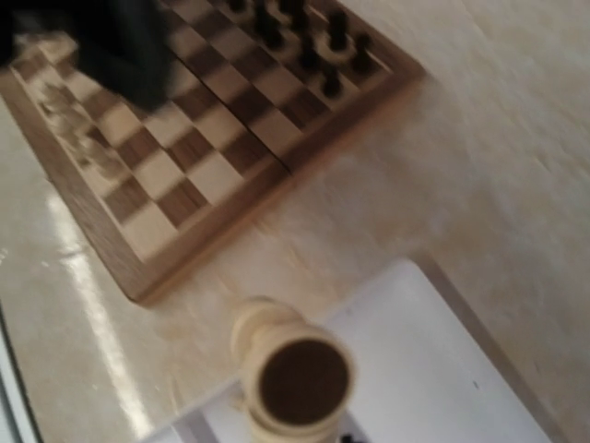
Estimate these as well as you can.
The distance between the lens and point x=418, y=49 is 0.402 m.
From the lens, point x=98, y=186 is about 0.341 m away.
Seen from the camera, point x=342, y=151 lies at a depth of 0.364 m.
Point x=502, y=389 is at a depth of 0.292 m.
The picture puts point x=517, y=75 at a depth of 0.388 m.
